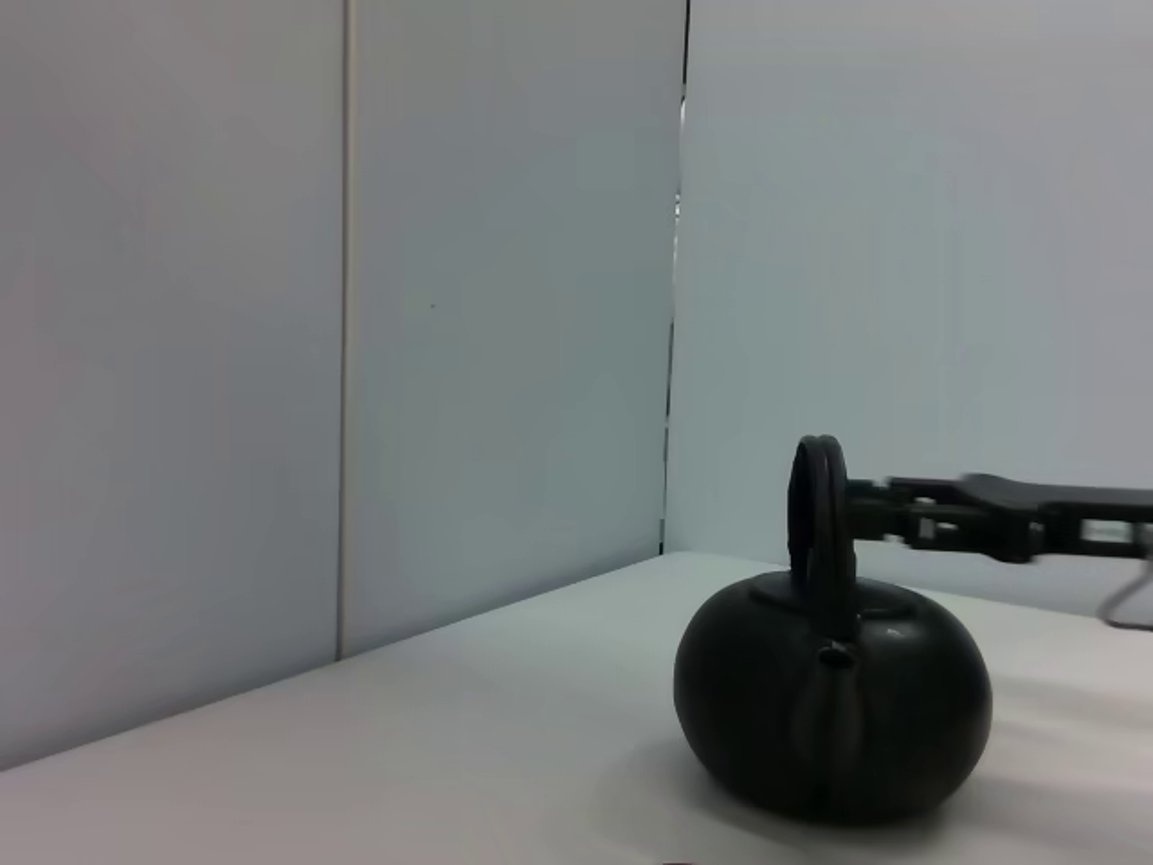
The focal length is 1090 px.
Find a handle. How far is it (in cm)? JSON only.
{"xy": [822, 563], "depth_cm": 42.7}
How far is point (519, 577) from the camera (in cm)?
77.5
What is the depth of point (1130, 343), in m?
0.756
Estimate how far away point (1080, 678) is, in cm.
63.6
